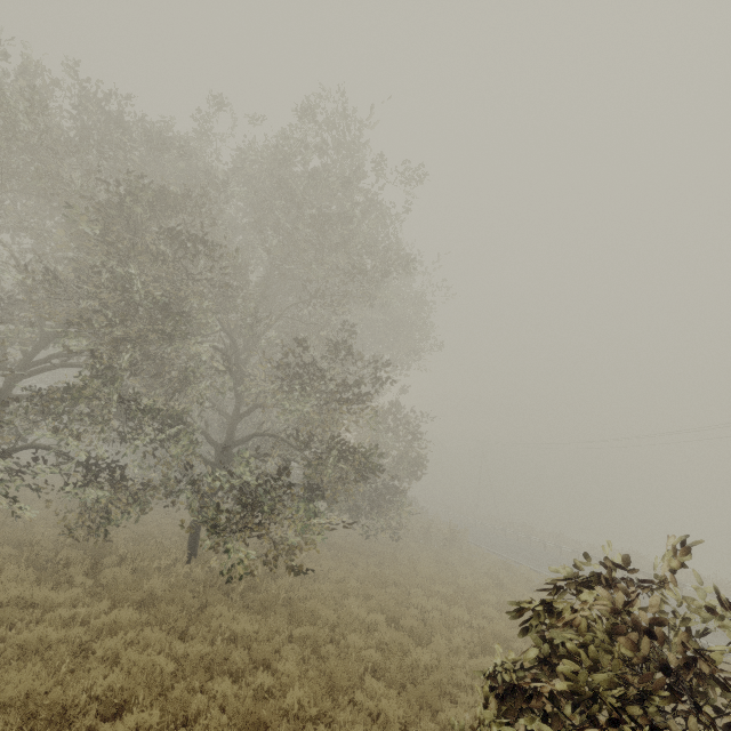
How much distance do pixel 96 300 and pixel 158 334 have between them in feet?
4.81

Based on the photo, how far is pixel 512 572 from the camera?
19.7 meters

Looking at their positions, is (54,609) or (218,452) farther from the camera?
(218,452)

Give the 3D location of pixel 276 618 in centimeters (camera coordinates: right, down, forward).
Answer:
(-222, 633, 915)

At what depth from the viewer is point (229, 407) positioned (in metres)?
24.4

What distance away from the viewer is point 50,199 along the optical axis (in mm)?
11172

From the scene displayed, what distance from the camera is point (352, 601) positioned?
11.0m

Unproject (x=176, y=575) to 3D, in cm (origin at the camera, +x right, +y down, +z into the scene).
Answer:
(-521, 578, 1008)

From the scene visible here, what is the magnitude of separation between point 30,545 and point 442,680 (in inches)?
455

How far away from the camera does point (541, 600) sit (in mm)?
3699

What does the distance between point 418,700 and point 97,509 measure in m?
9.90

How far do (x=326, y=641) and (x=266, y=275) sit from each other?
11956 mm

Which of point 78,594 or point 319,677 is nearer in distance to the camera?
point 319,677

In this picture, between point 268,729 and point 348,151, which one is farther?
point 348,151

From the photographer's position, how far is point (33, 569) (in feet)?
31.7

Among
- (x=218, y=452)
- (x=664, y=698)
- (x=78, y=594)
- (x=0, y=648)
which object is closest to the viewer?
(x=664, y=698)

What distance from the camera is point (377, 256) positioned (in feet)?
47.7

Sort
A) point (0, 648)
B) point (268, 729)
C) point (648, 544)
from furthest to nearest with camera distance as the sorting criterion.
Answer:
1. point (648, 544)
2. point (0, 648)
3. point (268, 729)

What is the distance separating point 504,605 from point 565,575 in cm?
1118

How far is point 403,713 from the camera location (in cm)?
611
